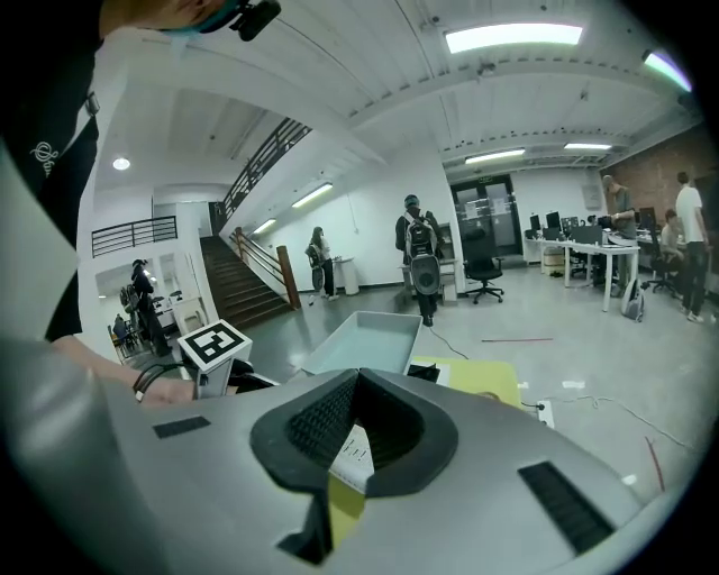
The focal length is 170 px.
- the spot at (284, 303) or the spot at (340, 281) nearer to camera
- The spot at (284, 303).
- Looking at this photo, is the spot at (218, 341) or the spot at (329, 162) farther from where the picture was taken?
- The spot at (329, 162).
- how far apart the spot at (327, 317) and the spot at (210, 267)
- 1.97 metres.
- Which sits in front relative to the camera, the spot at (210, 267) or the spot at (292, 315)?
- The spot at (210, 267).
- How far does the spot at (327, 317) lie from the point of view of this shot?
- 2.50 metres.
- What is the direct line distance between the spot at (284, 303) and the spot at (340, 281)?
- 1.40 metres.
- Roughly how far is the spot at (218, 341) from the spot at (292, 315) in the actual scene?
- 3.02 metres.
